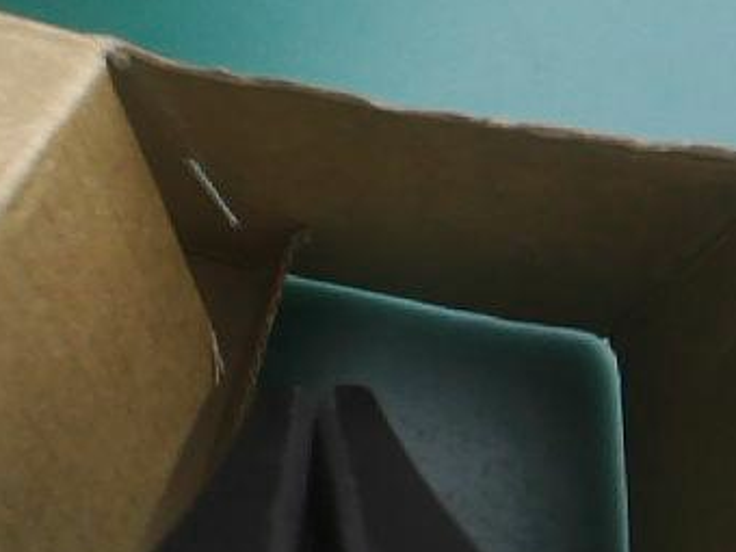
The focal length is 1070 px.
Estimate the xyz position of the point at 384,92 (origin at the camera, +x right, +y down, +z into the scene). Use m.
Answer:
(0.006, -0.063, 0.365)

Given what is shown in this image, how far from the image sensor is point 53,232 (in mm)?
164

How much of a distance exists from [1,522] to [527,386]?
0.200 metres

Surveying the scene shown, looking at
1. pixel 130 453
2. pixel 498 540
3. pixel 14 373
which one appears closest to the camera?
pixel 14 373

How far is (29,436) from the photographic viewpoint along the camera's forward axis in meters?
0.172

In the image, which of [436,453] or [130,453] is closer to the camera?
[130,453]

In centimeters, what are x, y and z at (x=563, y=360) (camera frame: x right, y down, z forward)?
(6.0, 2.6, 34.0)

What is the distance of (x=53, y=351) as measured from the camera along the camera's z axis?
17.4 centimetres

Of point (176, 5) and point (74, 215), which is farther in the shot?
point (176, 5)

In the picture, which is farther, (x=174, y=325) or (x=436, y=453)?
(x=436, y=453)

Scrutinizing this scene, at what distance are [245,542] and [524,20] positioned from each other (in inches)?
12.27

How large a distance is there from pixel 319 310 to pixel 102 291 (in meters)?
0.159

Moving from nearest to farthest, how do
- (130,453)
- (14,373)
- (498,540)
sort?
(14,373)
(130,453)
(498,540)

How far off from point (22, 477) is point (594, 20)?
0.268 meters

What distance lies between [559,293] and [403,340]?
0.221 ft

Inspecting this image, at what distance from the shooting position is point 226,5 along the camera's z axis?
0.376m

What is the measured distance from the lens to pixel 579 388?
1.106 feet

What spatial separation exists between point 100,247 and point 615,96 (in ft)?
0.746

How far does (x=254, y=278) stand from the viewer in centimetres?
32.4

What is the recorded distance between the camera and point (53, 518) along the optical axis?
7.38 inches

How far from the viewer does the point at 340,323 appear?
344 millimetres

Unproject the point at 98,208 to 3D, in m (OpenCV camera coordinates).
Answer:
(-0.046, -0.011, 0.180)

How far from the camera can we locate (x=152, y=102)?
192 mm
